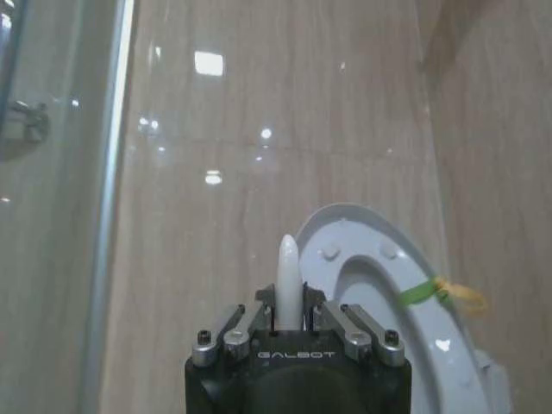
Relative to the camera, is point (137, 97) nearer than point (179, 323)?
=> No.
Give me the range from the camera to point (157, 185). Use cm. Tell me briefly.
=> The range from the camera to point (157, 185) is 83.3 centimeters.
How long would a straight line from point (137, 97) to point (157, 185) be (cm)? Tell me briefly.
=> Measured in 3D, the distance from point (137, 97) to point (157, 185) is 24.5 centimeters.
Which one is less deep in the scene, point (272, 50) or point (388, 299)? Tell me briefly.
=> In the depth comparison of point (272, 50) and point (388, 299), the closer one is point (388, 299).
